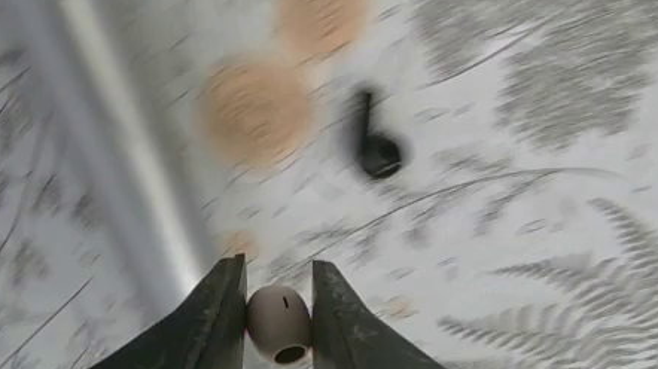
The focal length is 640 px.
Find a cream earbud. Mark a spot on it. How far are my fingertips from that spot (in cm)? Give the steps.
Where the fingertips would meet: at (276, 270), depth ≈ 14.9 cm
Cream earbud: at (276, 305), depth ≈ 14.2 cm
Ahead = object depth − fingertip depth = 14.2 − 14.9 = -0.7 cm
Right of the fingertips ≈ 0.0 cm
Down from the fingertips ≈ 0.7 cm
Total distance = √(ahead² + right² + down²) = √((-0.7)² + 0.0² + 0.7²) = 1.0 cm
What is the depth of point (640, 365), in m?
0.258
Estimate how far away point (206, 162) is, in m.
0.227
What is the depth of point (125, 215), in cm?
22.2
